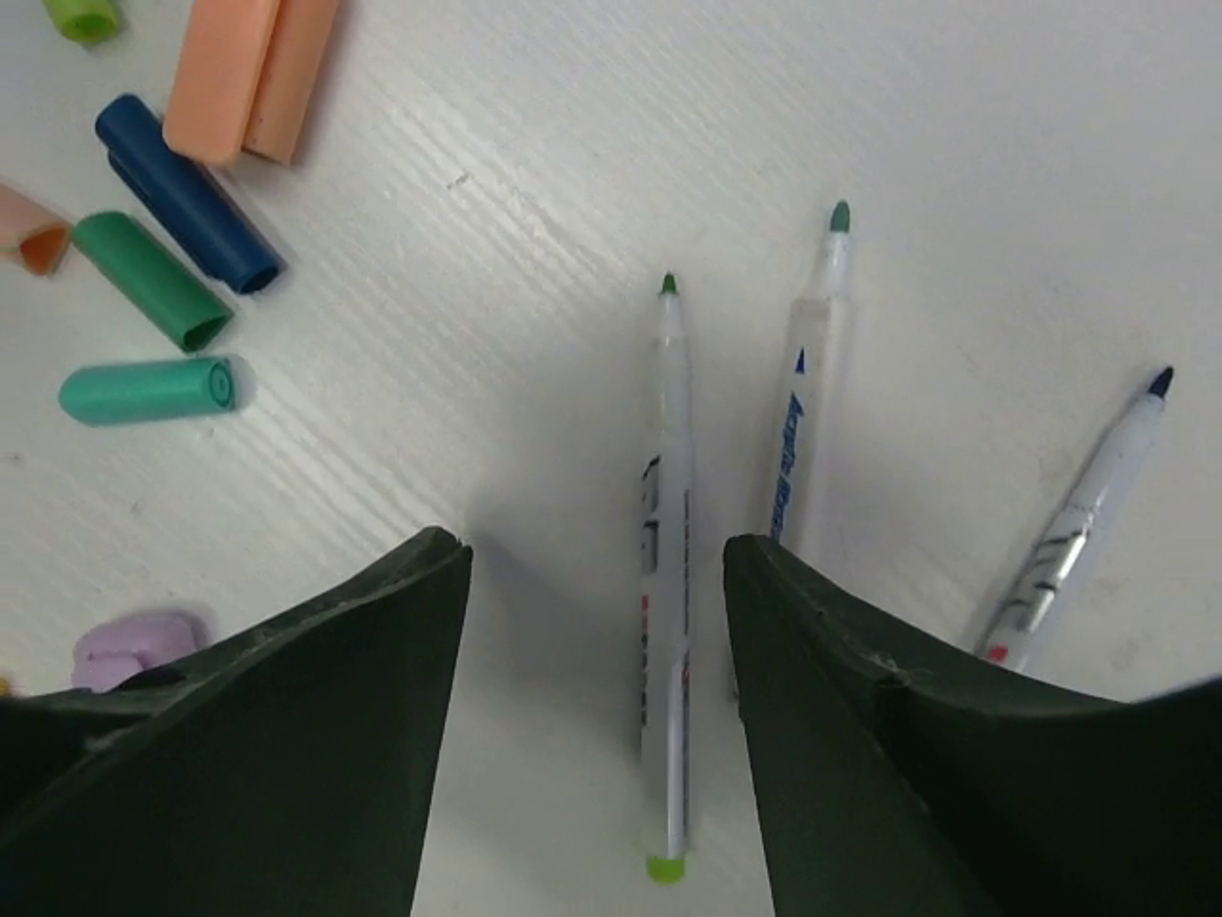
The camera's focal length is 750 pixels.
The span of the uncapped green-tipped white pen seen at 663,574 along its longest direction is 0.138 meters.
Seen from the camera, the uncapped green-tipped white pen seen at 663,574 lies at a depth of 0.164 meters.
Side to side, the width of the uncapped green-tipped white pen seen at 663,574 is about 0.011 meters.
